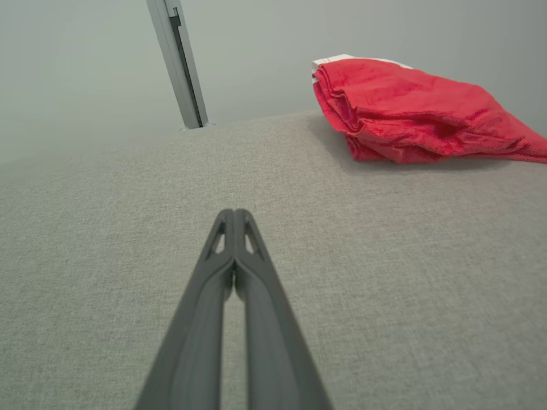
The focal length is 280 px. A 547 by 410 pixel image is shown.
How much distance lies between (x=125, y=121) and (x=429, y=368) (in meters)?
0.764

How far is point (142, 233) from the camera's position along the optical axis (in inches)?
9.42

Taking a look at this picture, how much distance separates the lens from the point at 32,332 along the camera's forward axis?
0.577 feet

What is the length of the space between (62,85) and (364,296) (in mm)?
789

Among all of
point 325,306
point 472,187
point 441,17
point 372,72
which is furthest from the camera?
point 441,17

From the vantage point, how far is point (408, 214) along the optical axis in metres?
0.241

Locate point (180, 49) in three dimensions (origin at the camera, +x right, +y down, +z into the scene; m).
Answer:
(-0.212, -0.357, 0.609)

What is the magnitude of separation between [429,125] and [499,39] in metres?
0.607

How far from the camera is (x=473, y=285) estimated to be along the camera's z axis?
0.194m

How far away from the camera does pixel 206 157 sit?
337mm

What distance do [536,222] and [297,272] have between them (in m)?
0.189

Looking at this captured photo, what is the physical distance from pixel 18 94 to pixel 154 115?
34.3 cm

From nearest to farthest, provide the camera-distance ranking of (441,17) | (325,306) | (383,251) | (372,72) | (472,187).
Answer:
(325,306) < (383,251) < (472,187) < (372,72) < (441,17)

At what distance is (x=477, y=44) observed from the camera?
0.654 metres

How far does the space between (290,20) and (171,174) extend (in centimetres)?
47.8

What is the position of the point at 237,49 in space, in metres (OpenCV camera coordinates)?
(-0.080, -0.350, 0.613)

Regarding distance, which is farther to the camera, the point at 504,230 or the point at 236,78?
the point at 236,78

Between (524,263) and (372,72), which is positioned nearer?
(524,263)

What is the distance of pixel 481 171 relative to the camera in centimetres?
28.1

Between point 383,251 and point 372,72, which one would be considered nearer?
point 383,251

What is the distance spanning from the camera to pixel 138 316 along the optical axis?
0.181m

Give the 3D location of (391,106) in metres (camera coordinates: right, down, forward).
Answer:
(0.108, -0.092, 0.270)

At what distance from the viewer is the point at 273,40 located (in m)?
0.609
